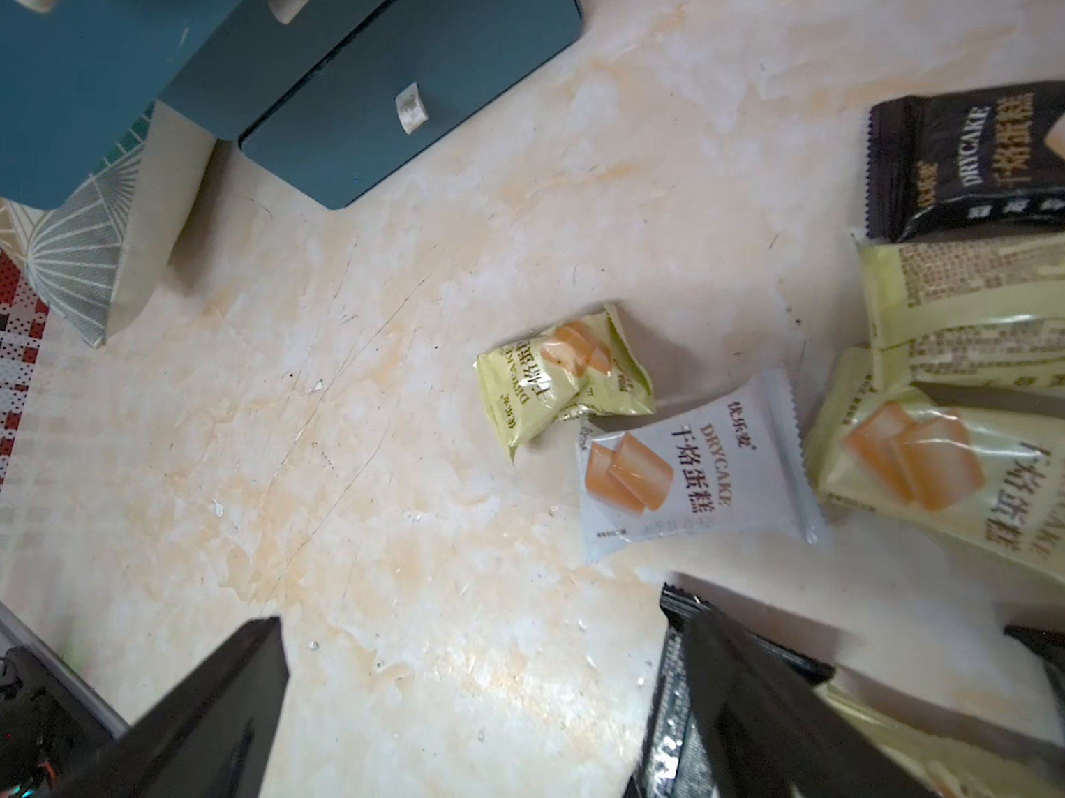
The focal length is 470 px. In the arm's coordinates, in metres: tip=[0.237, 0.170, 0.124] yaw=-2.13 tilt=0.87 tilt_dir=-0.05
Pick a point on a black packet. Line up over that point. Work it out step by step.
Black packet: pixel (965, 164)
Where the gripper would land: (622, 592)
Error right in the picture ≈ 0.122 m
Error up in the picture ≈ 0.127 m
Picture right, in the arm's axes = (cos(yaw), sin(yaw)) = (cos(-2.13), sin(-2.13)) = (-0.531, -0.848)
Picture up, in the arm's axes = (-sin(yaw), cos(yaw)) = (0.848, -0.531)
Move = error right · picture right + error up · picture up = 0.122 · (-0.531, -0.848) + 0.127 · (0.848, -0.531) = (0.043, -0.171) m
New position = tip + move = (0.237, 0.170) + (0.043, -0.171) = (0.280, -0.001) m
Distance to move = √(0.043² + (-0.171)²) = 0.176 m
Already lined up (within 0.02 m)? 0.176 ≥ 0.02, so no
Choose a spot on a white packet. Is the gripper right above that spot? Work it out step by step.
White packet: pixel (705, 470)
Where the gripper would land: (622, 592)
Error right in the picture ≈ 0.038 m
Error up in the picture ≈ 0.043 m
Picture right, in the arm's axes = (cos(yaw), sin(yaw)) = (cos(-2.13), sin(-2.13)) = (-0.531, -0.848)
Picture up, in the arm's axes = (-sin(yaw), cos(yaw)) = (0.848, -0.531)
Move = error right · picture right + error up · picture up = 0.038 · (-0.531, -0.848) + 0.043 · (0.848, -0.531) = (0.016, -0.055) m
New position = tip + move = (0.237, 0.170) + (0.016, -0.055) = (0.253, 0.115) m
Distance to move = √(0.016² + (-0.055)²) = 0.057 m
Lined up (within 0.02 m)? 0.057 ≥ 0.02, so no
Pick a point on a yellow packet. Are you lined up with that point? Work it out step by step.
Yellow packet: pixel (565, 374)
Where the gripper would land: (622, 592)
Error right in the picture ≈ -0.009 m
Error up in the picture ≈ 0.080 m
Picture right, in the arm's axes = (cos(yaw), sin(yaw)) = (cos(-2.13), sin(-2.13)) = (-0.531, -0.848)
Picture up, in the arm's axes = (-sin(yaw), cos(yaw)) = (0.848, -0.531)
Move = error right · picture right + error up · picture up = -0.009 · (-0.531, -0.848) + 0.080 · (0.848, -0.531) = (0.073, -0.035) m
New position = tip + move = (0.237, 0.170) + (0.073, -0.035) = (0.310, 0.135) m
Distance to move = √(0.073² + (-0.035)²) = 0.081 m
Lined up (within 0.02 m)? 0.081 ≥ 0.02, so no
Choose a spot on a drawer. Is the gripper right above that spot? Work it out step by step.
Drawer: pixel (463, 34)
Where the gripper would land: (622, 592)
Error right in the picture ≈ -0.046 m
Error up in the picture ≈ 0.243 m
Picture right, in the arm's axes = (cos(yaw), sin(yaw)) = (cos(-2.13), sin(-2.13)) = (-0.531, -0.848)
Picture up, in the arm's axes = (-sin(yaw), cos(yaw)) = (0.848, -0.531)
Move = error right · picture right + error up · picture up = -0.046 · (-0.531, -0.848) + 0.243 · (0.848, -0.531) = (0.230, -0.090) m
New position = tip + move = (0.237, 0.170) + (0.230, -0.090) = (0.467, 0.080) m
Distance to move = √(0.230² + (-0.090)²) = 0.247 m
Lined up (within 0.02 m)? 0.247 ≥ 0.02, so no
